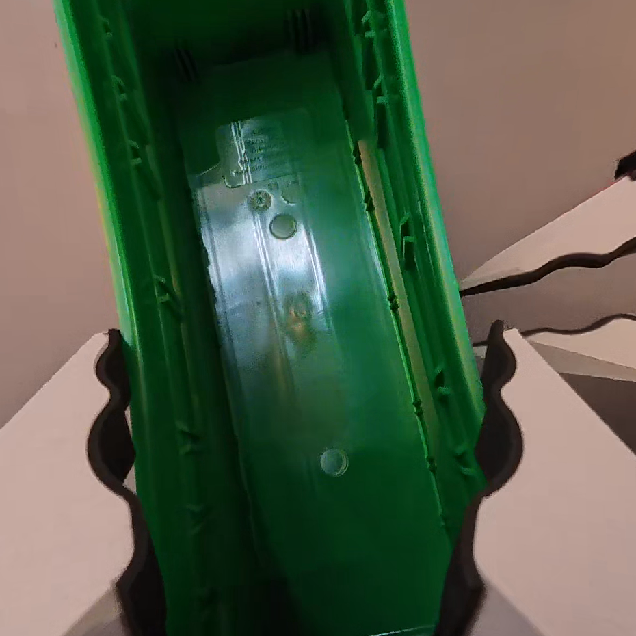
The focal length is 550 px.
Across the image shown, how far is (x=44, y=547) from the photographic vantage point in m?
0.070

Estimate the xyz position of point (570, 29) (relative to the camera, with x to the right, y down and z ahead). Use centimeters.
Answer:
(17.8, -19.9, 42.0)

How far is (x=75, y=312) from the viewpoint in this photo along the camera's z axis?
39.9cm

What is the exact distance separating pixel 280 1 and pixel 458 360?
0.597 ft

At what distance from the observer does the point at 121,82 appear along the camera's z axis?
0.622ft

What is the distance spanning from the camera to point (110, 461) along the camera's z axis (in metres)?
0.096

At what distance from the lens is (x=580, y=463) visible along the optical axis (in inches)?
3.39

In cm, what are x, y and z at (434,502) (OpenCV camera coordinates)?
(4.4, 7.2, 20.4)

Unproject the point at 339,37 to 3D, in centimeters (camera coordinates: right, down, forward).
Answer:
(0.9, -11.3, 24.2)

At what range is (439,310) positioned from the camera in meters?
0.154

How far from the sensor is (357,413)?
0.711 feet

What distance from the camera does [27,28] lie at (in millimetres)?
438

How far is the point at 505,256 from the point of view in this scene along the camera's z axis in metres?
0.203
